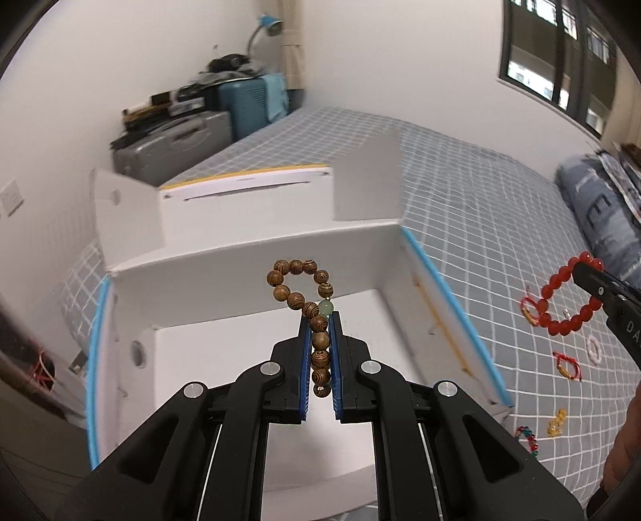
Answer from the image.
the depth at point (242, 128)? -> 87.8 centimeters from the camera.
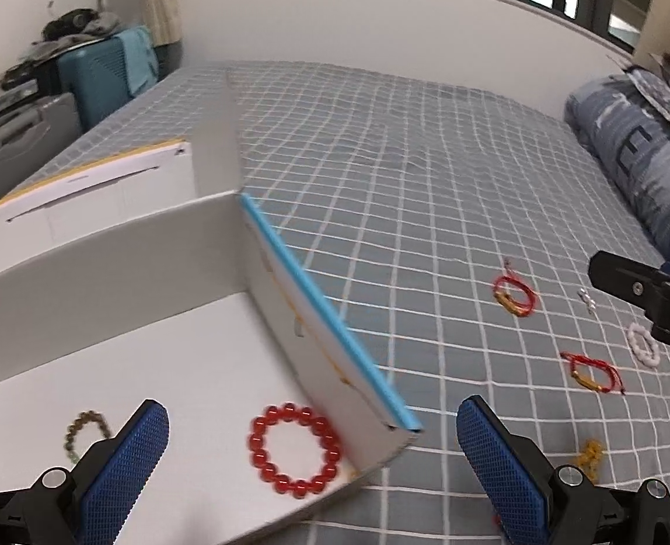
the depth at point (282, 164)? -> 62.3 centimeters from the camera.
